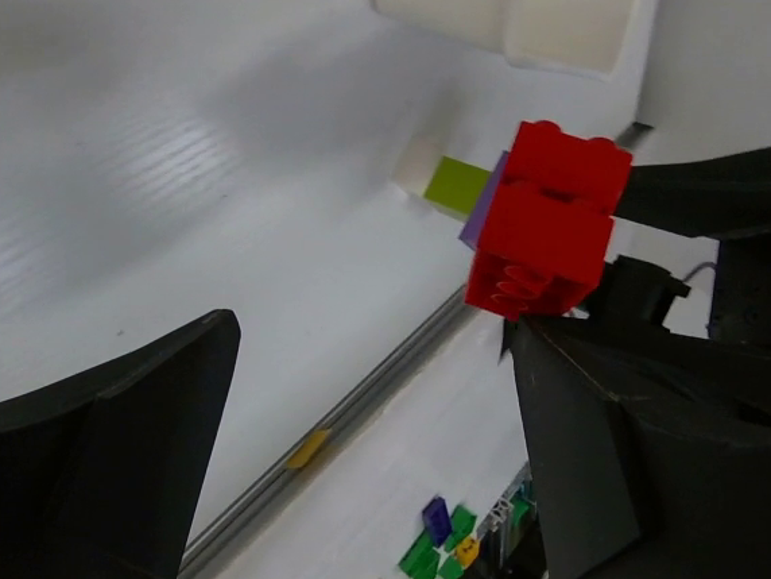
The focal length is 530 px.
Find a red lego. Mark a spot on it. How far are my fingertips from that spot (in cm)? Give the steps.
Where the fingertips would meet: pixel (367, 326), depth ≈ 14.9 cm
Red lego: pixel (546, 231), depth ≈ 13.6 cm
Forward = object depth − fingertip depth = 13.6 − 14.9 = -1.3 cm
Right of the fingertips ≈ 4.6 cm
Down from the fingertips ≈ -2.6 cm
Total distance = √(forward² + right² + down²) = √((-1.3)² + 4.6² + (-2.6)²) = 5.4 cm
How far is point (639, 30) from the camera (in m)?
0.585
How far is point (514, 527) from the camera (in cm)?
96.1
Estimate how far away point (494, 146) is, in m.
0.437
